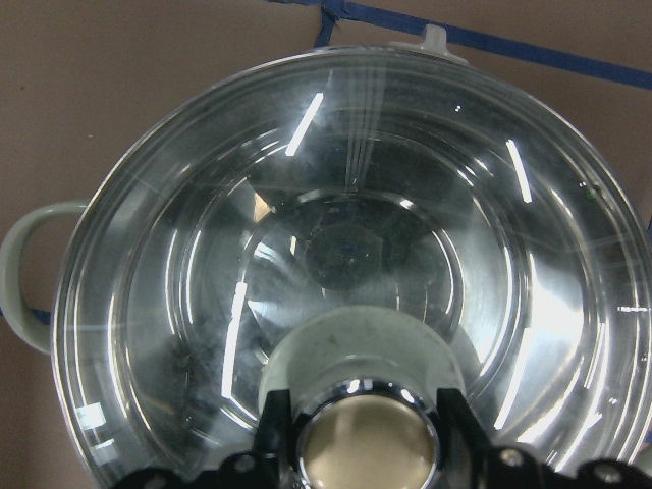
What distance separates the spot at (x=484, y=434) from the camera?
12 cm.
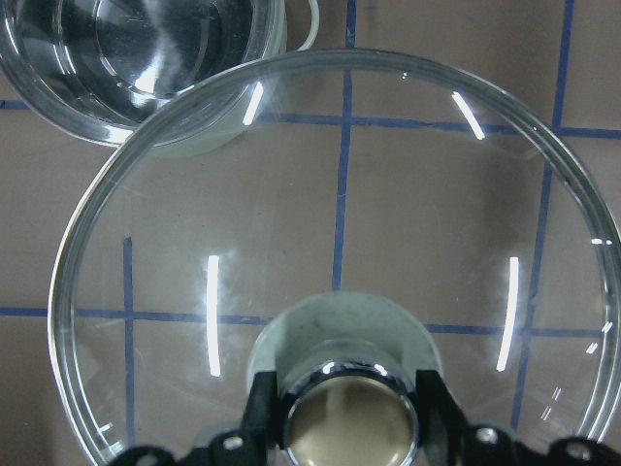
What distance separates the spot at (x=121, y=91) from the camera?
45 cm.
